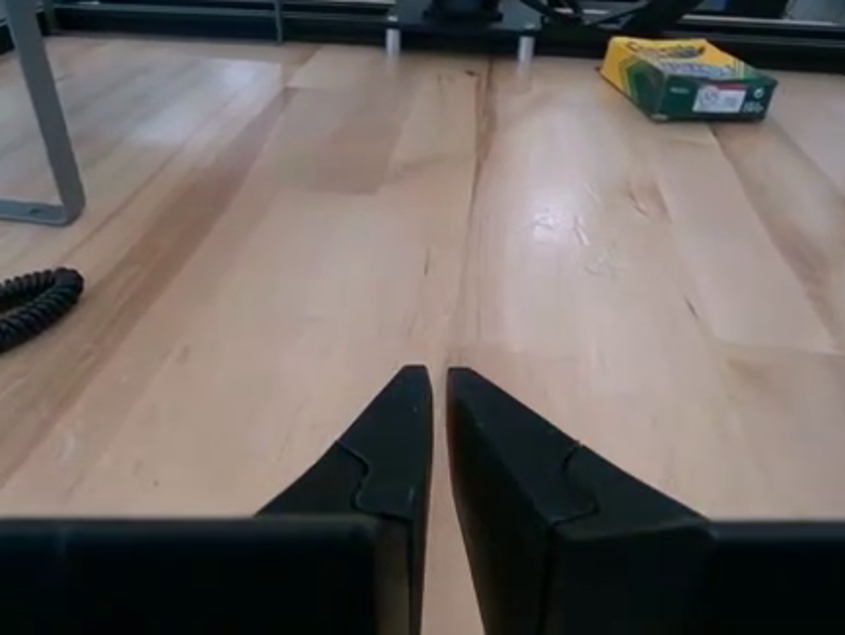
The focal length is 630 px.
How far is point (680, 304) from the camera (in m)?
0.237
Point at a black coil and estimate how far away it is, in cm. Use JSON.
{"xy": [34, 297], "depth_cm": 23.2}
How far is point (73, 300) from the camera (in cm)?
23.0
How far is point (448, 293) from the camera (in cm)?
24.2
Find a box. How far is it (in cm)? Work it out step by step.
Location: (682, 78)
Endpoints: (604, 77), (775, 82)
Span in the image = √((775 - 604)² + (82 - 77)²) = 171 px
Physical span ≈ 10.9 cm
Depth = focal length · physical span / span in the image = 630 · 10.9 / 171 = 40.2 cm
